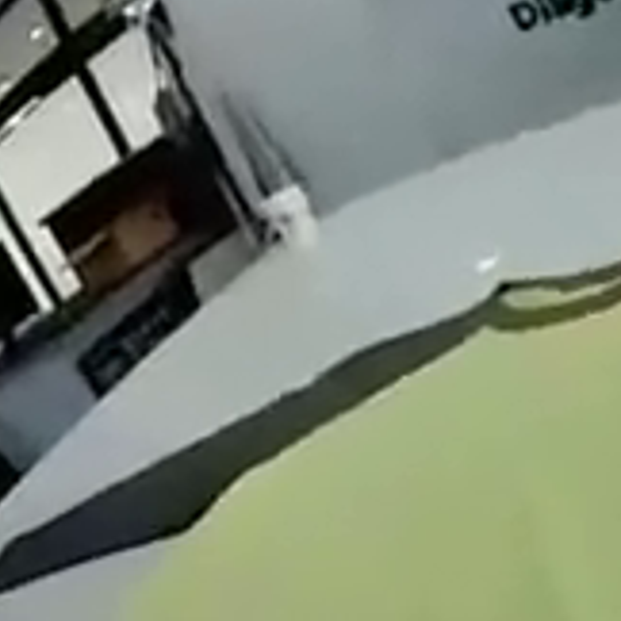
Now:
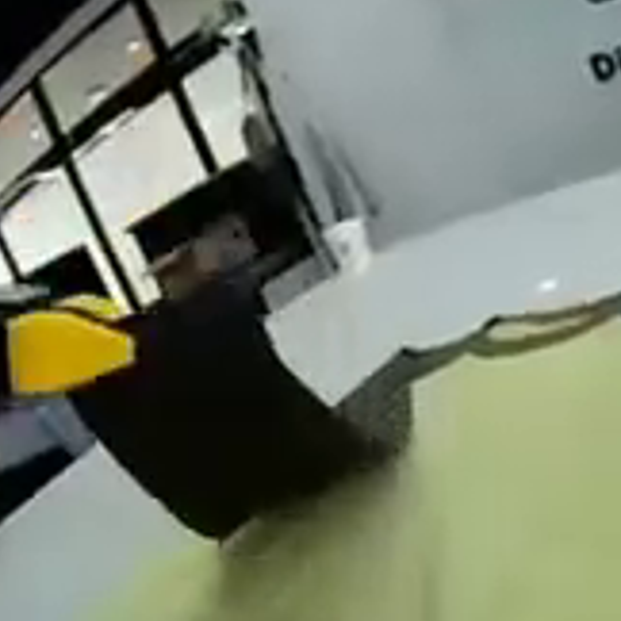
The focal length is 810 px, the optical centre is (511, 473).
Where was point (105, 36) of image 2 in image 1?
[7, 25]
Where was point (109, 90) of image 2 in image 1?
[13, 79]
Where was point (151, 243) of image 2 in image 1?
[67, 234]
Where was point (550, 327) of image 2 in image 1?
[578, 293]
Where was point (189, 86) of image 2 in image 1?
[96, 67]
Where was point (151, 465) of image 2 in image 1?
moved
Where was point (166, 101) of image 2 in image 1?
[73, 85]
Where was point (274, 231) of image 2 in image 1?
[194, 210]
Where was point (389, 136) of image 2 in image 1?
[307, 101]
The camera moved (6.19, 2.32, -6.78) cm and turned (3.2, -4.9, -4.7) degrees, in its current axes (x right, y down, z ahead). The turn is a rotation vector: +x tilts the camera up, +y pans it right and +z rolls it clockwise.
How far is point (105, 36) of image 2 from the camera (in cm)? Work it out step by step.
In image 1: (7, 25)
Lens distortion: too large to triangulate
Depth ≈ 357.7 cm
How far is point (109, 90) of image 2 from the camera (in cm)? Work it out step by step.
In image 1: (13, 79)
Lens distortion: too large to triangulate
Depth ≈ 375.1 cm
